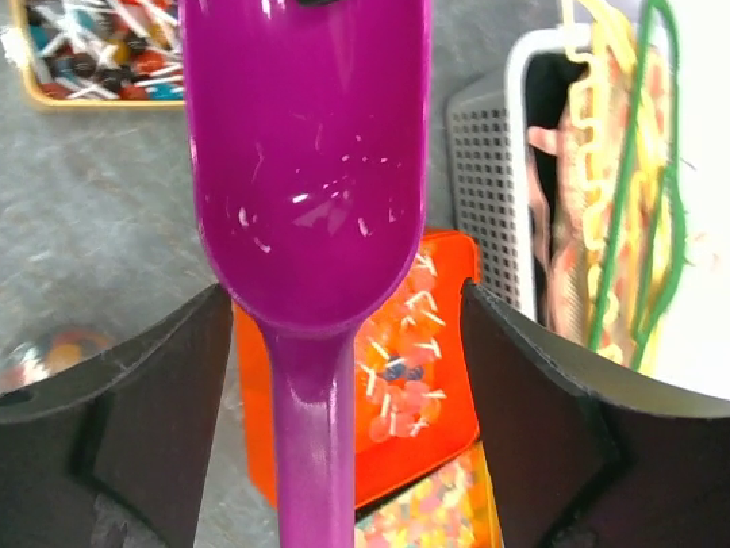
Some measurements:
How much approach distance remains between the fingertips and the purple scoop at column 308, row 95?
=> approx. 34 millimeters
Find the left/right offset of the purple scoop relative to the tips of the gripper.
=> left 9 millimeters
